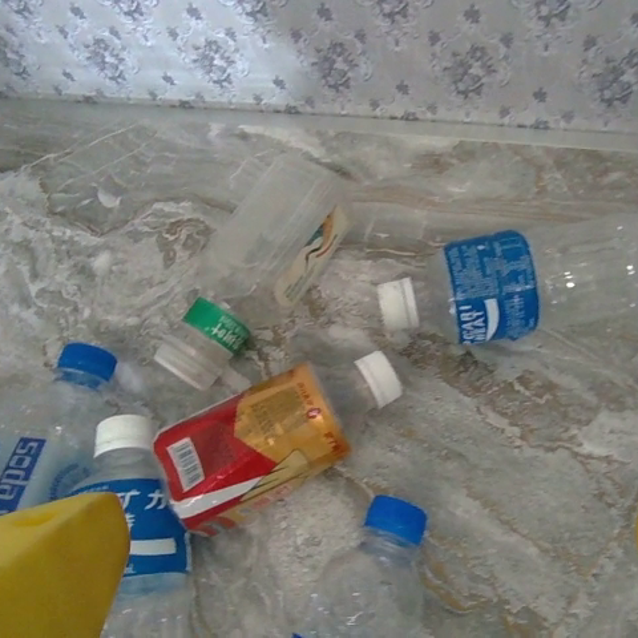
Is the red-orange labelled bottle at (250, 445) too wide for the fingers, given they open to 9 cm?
no
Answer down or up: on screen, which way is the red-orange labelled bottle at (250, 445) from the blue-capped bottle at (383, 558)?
up
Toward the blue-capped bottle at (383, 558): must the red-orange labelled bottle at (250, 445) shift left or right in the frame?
right
